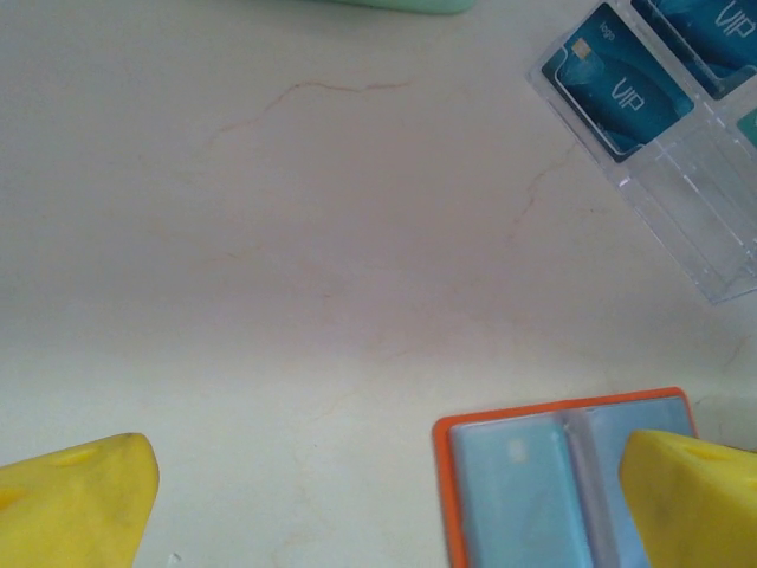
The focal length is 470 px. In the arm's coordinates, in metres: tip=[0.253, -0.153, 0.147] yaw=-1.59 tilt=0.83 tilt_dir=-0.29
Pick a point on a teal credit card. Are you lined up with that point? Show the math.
Teal credit card: at (603, 71)
Going straight down, the gripper lands at: (307, 451)
Error right in the image ≈ 0.173 m
Error up in the image ≈ 0.226 m
Image right, in the arm's axes = (cos(yaw), sin(yaw)) = (cos(-1.59), sin(-1.59)) = (-0.019, -1.000)
Image up, in the arm's axes = (-sin(yaw), cos(yaw)) = (1.000, -0.019)
Move = error right × image right + error up × image up = 0.173 × (-0.019, -1.000) + 0.226 × (1.000, -0.019) = (0.223, -0.177) m
Goal = tip + move = (0.253, -0.153) + (0.223, -0.177) = (0.476, -0.330) m
Length of the move = √(0.223² + (-0.177)²) = 0.285 m
Lined up (within 0.02 m)? 0.285 ≥ 0.02, so no
